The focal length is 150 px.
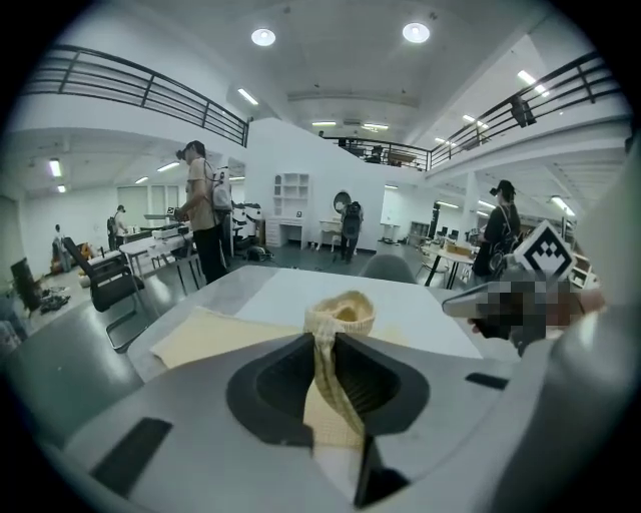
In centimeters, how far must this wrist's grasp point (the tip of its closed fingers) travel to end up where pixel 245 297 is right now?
48.8

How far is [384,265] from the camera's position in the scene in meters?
0.946

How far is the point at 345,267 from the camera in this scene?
2.903 m

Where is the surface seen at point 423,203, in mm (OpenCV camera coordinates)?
(3943, -2125, 5244)

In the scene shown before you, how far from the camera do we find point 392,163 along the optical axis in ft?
15.221

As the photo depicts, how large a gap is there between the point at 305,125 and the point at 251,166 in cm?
528.2

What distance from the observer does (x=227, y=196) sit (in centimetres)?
114.0

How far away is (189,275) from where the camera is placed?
6.830 ft

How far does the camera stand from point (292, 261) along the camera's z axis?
2.953 metres

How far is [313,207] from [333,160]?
1.317m

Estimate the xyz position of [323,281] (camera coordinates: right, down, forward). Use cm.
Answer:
(-0.6, 10.7, 66.2)

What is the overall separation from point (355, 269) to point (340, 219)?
57.52 inches

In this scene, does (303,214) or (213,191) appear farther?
(303,214)

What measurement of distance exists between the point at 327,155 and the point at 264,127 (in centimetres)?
209.3

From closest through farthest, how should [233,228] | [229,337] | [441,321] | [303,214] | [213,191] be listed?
[229,337] → [441,321] → [213,191] → [233,228] → [303,214]

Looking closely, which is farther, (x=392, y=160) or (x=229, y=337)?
(x=392, y=160)

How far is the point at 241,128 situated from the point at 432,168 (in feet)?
19.636

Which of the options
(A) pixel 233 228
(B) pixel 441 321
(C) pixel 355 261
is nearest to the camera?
(B) pixel 441 321

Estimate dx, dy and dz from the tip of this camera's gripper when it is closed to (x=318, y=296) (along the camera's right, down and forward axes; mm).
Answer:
(-28, 91, 436)

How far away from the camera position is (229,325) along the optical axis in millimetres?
345

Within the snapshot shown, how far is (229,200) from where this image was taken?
3.801 feet

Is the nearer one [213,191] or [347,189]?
[213,191]

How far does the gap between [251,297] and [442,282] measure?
129.66 inches

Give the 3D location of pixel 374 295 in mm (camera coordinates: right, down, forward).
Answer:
(199, 153, 581)

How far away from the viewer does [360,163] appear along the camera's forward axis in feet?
11.238

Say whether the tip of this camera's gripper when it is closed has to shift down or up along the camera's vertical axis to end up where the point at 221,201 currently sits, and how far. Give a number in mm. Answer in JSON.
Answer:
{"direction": "up", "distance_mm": 524}

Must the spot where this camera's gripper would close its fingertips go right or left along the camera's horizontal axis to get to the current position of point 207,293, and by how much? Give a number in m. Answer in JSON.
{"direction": "left", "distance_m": 0.446}
